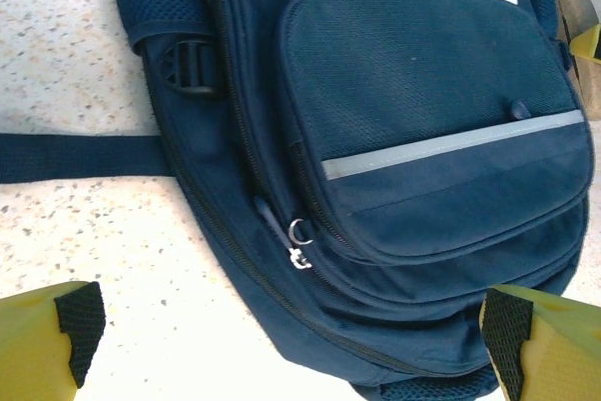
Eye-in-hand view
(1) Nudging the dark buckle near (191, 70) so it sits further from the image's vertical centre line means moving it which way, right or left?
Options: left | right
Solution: left
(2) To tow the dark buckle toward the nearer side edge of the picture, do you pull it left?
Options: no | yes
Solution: yes
